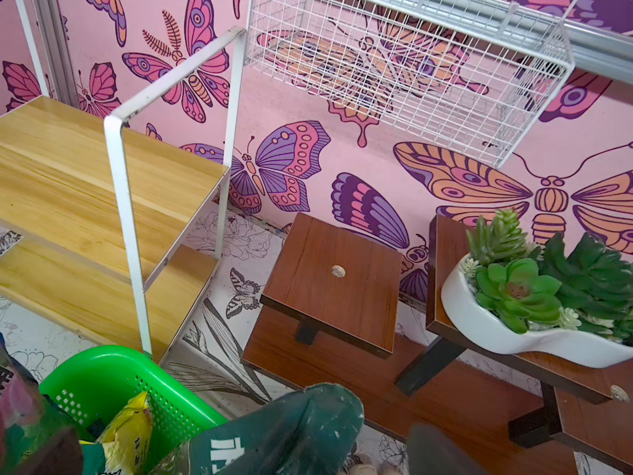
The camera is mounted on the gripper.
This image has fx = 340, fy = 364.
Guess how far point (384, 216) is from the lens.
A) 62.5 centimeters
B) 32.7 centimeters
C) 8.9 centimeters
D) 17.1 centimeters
A
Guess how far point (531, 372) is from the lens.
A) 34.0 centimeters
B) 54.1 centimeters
A
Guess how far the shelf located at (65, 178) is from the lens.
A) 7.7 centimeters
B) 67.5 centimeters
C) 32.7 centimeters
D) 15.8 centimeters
C
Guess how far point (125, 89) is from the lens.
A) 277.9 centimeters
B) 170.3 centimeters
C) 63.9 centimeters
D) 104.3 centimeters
C
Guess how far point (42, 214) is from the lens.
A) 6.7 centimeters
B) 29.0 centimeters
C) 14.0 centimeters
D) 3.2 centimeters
B
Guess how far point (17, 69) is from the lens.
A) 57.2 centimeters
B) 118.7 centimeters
A
